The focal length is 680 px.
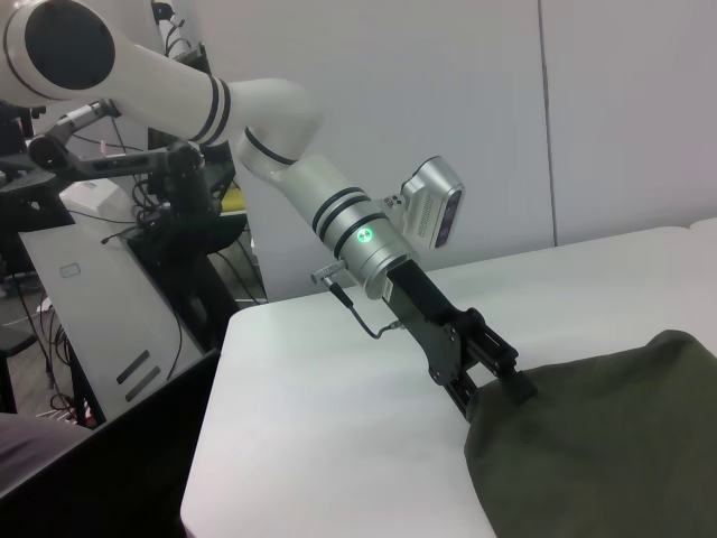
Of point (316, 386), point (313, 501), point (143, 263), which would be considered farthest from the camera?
point (143, 263)

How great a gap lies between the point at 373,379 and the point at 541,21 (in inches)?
18.33

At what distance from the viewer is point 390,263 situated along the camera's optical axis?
53.4cm

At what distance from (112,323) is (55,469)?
4.717ft

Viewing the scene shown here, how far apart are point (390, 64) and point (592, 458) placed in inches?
20.27

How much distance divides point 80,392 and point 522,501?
1.953 metres

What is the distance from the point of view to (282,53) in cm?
79.5

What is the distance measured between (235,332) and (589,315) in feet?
1.317

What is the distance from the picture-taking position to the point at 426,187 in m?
0.557

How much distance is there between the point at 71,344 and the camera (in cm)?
202.7

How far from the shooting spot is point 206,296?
6.522ft

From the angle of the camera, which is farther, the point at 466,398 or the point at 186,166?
the point at 186,166

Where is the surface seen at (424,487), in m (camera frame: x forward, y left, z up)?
(0.493, -0.043, -0.156)

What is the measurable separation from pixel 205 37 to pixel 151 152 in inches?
35.66

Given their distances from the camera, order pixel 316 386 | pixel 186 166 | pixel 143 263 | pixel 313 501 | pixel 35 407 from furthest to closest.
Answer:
pixel 35 407
pixel 143 263
pixel 186 166
pixel 316 386
pixel 313 501

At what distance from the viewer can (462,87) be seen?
822mm

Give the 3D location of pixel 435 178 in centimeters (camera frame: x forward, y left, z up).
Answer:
(55.2, -5.7, 7.6)

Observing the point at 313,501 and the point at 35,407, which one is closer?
the point at 313,501

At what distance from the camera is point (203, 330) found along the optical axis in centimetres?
202.3

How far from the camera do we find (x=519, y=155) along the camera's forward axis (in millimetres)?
858

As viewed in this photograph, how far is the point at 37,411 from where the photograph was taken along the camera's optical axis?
87.27 inches

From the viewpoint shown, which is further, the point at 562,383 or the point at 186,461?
the point at 186,461

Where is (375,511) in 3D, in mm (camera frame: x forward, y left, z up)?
(478, -8, -168)
